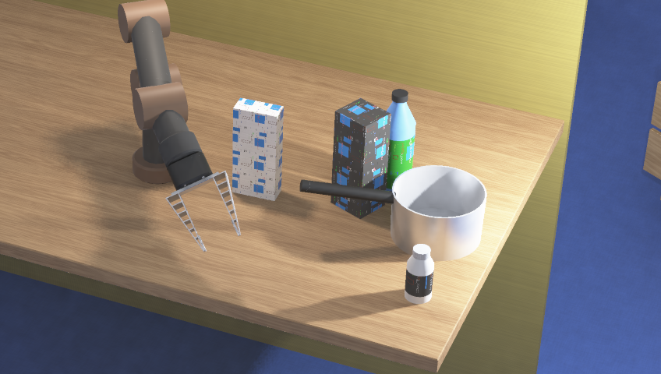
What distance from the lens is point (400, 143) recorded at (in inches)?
125.46

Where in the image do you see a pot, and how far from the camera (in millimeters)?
(429, 199), 3206 millimeters

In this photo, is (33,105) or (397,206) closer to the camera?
(397,206)

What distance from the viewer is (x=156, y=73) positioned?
3.038 metres

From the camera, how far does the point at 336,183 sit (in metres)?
3.190

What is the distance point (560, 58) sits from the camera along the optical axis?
343.2cm

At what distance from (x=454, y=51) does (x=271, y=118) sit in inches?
21.72

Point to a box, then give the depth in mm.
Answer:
(257, 149), 3169 mm

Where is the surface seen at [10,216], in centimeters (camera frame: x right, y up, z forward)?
(-58.3, -5.3, 314.8)

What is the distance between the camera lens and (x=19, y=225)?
123.02 inches

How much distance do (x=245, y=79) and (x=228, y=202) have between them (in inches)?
26.97

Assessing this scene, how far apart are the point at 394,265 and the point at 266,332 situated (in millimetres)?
1085

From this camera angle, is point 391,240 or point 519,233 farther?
point 519,233

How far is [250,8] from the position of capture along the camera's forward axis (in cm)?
364.0

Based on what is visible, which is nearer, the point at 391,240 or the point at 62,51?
the point at 391,240

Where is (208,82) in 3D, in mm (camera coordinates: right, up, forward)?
(-252, 215, 3571)

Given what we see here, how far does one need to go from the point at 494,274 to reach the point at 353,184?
71.6 cm

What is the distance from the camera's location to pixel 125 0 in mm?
3749

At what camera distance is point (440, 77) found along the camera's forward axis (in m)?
3.558
